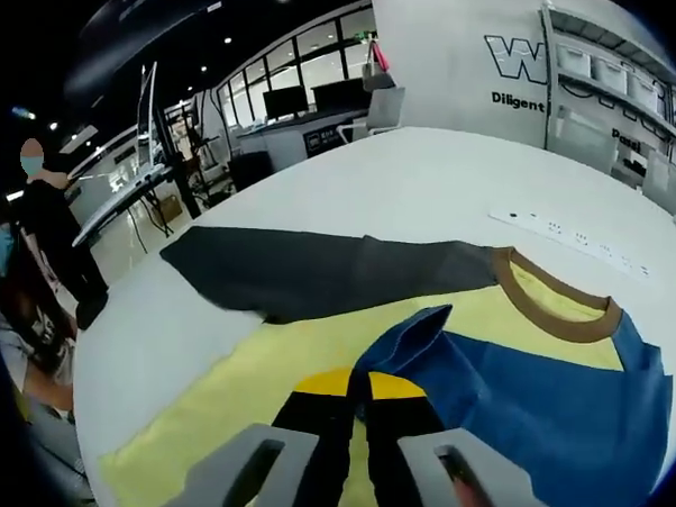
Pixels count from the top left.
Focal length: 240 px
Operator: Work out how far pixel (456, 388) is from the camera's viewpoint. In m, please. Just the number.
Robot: 0.102
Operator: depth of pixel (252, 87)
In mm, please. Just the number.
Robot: 4060
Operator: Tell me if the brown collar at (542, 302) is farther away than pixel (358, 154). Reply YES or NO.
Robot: NO
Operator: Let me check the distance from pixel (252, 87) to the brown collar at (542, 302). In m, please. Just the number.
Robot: 5.810
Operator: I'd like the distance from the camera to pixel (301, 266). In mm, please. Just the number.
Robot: 218
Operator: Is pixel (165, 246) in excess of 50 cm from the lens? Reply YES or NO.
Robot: NO
